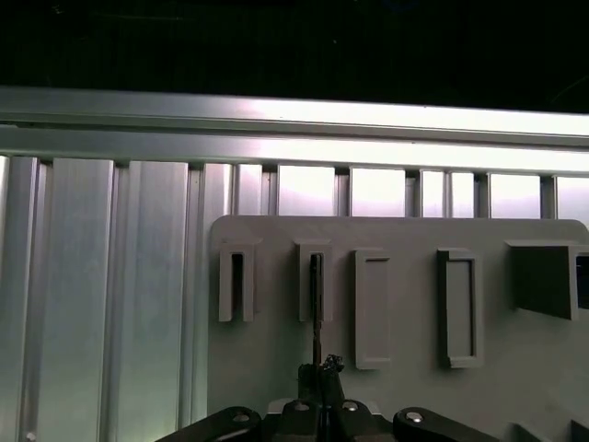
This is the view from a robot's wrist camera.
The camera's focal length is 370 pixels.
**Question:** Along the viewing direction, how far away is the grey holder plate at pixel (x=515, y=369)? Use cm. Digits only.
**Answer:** 19.4

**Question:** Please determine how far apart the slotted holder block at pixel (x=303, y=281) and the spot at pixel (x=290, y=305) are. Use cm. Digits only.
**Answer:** 1.7

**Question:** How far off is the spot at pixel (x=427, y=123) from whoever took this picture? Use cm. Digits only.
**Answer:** 20.4

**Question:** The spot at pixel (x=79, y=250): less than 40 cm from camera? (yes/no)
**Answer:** yes

